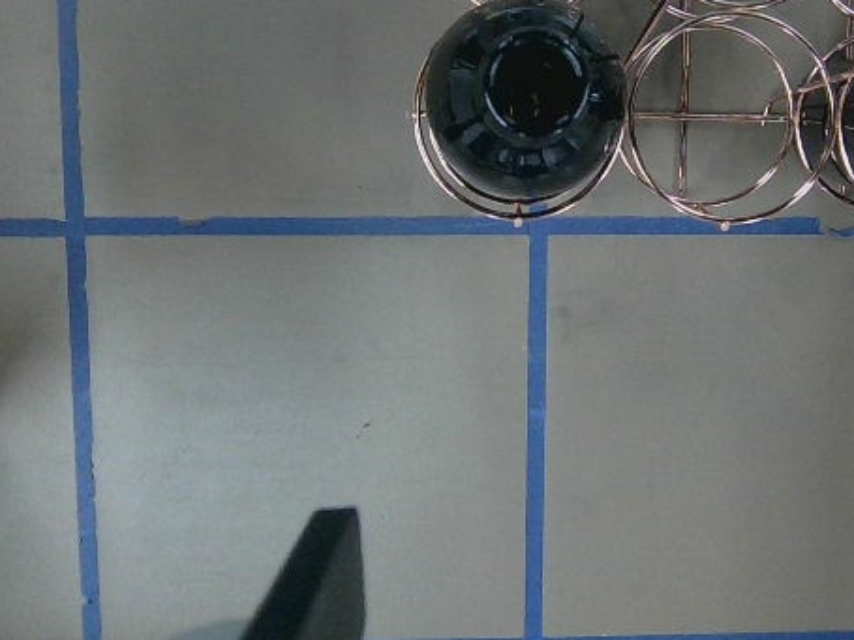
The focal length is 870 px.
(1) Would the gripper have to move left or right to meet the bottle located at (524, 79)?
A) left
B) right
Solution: A) left
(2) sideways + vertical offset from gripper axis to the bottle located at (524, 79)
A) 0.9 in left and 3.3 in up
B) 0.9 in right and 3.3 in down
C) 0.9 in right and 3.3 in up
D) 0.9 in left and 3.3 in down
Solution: A) 0.9 in left and 3.3 in up
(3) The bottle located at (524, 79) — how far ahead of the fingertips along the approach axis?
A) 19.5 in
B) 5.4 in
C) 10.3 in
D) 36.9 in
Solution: B) 5.4 in
